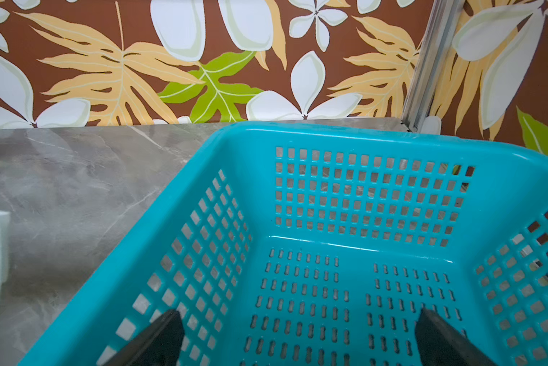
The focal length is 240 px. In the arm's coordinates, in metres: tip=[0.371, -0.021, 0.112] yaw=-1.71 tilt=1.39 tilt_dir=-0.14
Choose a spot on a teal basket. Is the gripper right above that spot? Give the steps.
Teal basket: at (312, 231)
Where the gripper would land: below the picture
Error right in the picture ~ 0.012 m
Error up in the picture ~ 0.120 m
Picture right, in the arm's axes = (cos(yaw), sin(yaw)) = (cos(-1.71), sin(-1.71)) = (-0.139, -0.990)
Picture up, in the arm's axes = (-sin(yaw), cos(yaw)) = (0.990, -0.139)
Move = error right * picture right + error up * picture up = 0.012 * (-0.139, -0.990) + 0.120 * (0.990, -0.139) = (0.117, -0.029) m
Goal = tip + move = (0.371, -0.021) + (0.117, -0.029) = (0.488, -0.050) m
Distance to move = sqrt(0.117**2 + (-0.029)**2) = 0.121 m
Lined up (within 0.02 m)? 0.121 >= 0.02, so no
